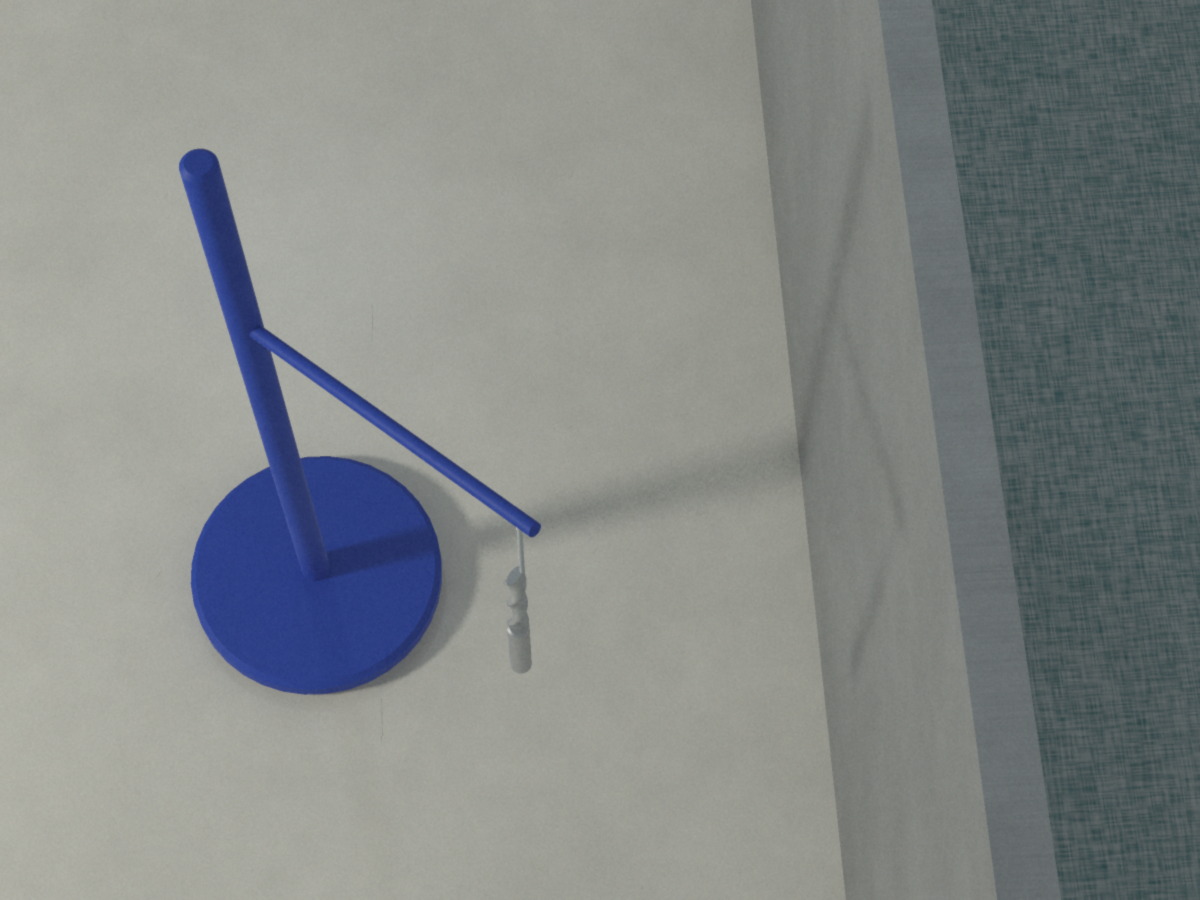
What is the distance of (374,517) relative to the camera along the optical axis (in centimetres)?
116.7

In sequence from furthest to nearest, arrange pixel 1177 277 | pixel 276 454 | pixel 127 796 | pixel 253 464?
pixel 1177 277
pixel 253 464
pixel 127 796
pixel 276 454

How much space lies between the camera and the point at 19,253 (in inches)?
48.95

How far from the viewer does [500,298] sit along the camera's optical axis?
1.234 m

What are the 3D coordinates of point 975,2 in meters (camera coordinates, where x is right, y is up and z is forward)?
(0.341, 0.406, 2.113)

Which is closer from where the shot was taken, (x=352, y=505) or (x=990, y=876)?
(x=990, y=876)

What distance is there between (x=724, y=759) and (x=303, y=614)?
0.717 ft

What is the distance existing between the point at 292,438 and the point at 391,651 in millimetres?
168

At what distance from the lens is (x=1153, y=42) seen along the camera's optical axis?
6.878ft

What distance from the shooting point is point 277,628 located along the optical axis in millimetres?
1143

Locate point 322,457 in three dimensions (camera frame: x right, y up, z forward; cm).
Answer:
(-14.1, -0.4, 118.2)

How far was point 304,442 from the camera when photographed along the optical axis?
1.199m

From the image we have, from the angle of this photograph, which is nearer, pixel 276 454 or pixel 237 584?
pixel 276 454

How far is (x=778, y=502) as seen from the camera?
3.894 feet

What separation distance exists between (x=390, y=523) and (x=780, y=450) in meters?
0.204

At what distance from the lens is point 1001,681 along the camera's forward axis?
2.485ft

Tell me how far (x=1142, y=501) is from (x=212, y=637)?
3.281 feet

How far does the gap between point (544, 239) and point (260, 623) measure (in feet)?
0.863

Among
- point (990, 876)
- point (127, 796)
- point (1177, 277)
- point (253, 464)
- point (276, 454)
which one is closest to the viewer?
point (990, 876)

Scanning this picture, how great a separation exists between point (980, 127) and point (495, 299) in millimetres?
936

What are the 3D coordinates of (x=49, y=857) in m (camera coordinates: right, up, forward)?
(-0.262, -0.194, 1.109)

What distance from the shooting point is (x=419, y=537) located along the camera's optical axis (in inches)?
45.78
